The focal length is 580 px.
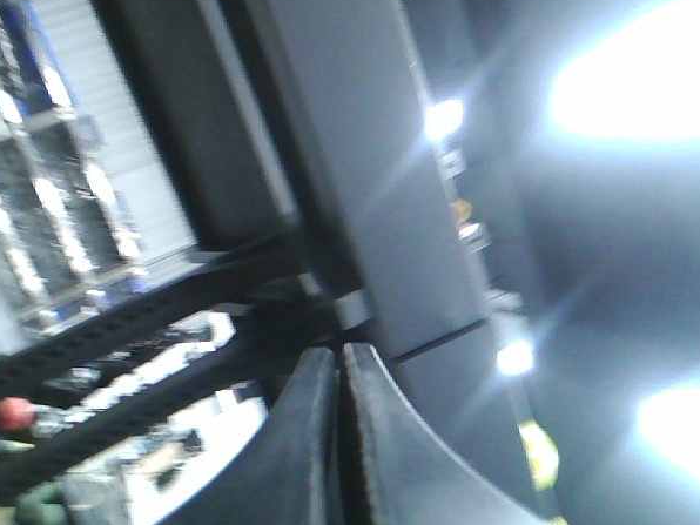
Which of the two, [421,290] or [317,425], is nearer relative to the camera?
[317,425]

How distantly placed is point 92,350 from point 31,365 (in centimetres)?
7.5

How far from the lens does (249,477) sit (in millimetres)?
73

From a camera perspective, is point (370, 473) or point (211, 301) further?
point (211, 301)

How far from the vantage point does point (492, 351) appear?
54.6 cm

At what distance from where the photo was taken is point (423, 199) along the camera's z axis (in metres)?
0.486

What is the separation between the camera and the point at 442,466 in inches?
3.05

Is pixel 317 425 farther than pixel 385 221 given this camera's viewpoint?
No

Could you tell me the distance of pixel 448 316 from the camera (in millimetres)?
526

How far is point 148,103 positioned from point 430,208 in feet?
1.749

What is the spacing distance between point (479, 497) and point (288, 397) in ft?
0.117

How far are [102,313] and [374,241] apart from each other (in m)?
0.429

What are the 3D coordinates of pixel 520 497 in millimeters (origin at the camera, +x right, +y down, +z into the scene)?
(170, 234, 598)

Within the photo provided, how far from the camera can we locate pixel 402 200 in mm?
479

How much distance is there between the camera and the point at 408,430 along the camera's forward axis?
87 mm

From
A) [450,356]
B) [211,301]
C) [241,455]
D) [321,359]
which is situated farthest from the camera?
[211,301]

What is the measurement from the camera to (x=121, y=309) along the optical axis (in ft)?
2.602

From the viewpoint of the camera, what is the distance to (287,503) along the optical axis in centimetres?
6.7

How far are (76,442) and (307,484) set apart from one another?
0.839 metres

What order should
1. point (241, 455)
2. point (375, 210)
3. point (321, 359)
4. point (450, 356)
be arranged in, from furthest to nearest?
point (450, 356) → point (375, 210) → point (321, 359) → point (241, 455)

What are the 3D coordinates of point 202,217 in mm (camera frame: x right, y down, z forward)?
(-245, -74, 959)

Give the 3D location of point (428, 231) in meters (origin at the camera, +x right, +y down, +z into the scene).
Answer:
(0.067, -0.026, 0.498)

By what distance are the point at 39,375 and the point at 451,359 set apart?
554 millimetres
